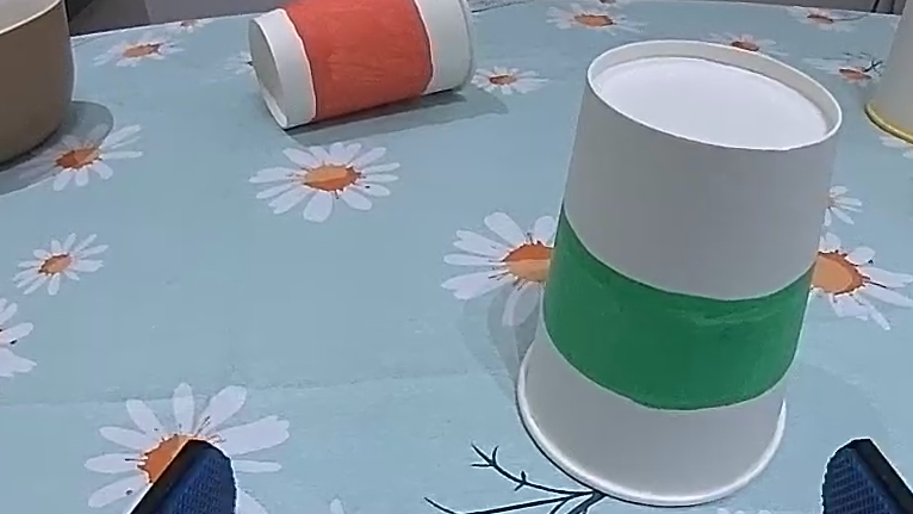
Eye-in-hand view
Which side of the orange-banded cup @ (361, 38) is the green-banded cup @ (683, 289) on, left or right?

right

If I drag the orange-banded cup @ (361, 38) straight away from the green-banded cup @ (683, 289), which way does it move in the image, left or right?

left

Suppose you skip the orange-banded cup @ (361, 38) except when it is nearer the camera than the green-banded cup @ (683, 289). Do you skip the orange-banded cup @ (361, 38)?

yes

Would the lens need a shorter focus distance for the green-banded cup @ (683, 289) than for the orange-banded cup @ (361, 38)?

yes

